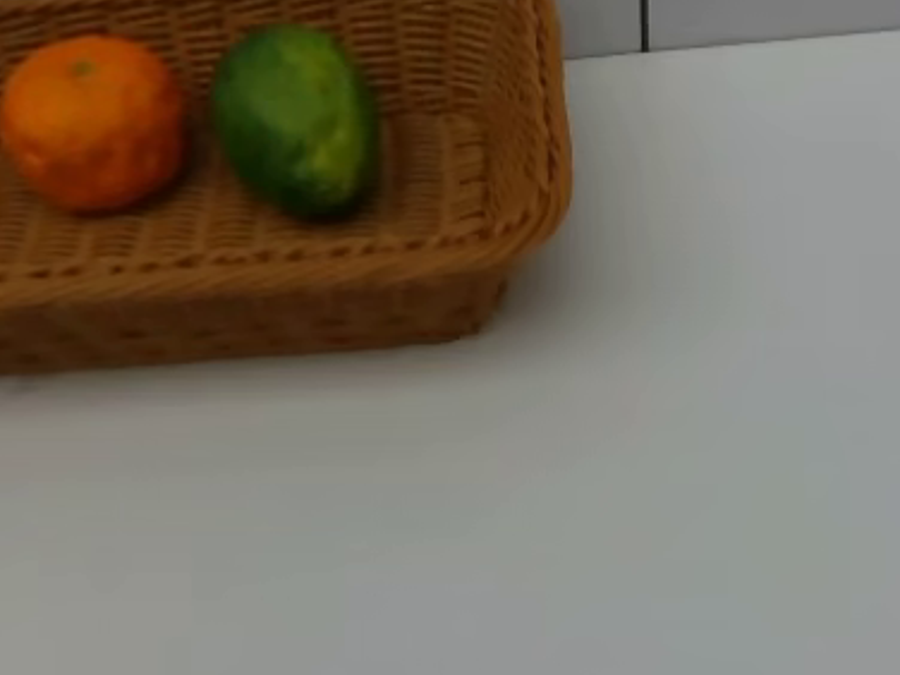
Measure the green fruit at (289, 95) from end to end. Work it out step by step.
Real size ≈ 7.8 cm
Opposite edges: (273, 28), (320, 216)
Apparent size = √((320 − 273)² + (216 − 28)²) = 194 px
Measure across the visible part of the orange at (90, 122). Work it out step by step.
Real size ≈ 7.0 cm
Opposite edges: (90, 37), (90, 211)
Apparent size = 211 − 37 = 174 px
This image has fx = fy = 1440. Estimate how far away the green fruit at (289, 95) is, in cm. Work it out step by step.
Distance from the camera = focal length × real size ÷ apparent size = 1440 × 7.8 ÷ 194 = 57.9 cm
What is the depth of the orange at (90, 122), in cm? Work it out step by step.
Distance from the camera = focal length × real size ÷ apparent size = 1440 × 7.0 ÷ 174 = 57.9 cm
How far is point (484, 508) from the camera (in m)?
0.480
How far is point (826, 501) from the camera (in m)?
0.470
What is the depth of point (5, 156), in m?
0.640
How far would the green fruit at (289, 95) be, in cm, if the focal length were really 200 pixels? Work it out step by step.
Distance from the camera = focal length × real size ÷ apparent size = 200 × 7.8 ÷ 194 = 8.0 cm
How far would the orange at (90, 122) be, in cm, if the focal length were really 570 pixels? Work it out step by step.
Distance from the camera = focal length × real size ÷ apparent size = 570 × 7.0 ÷ 174 = 22.9 cm
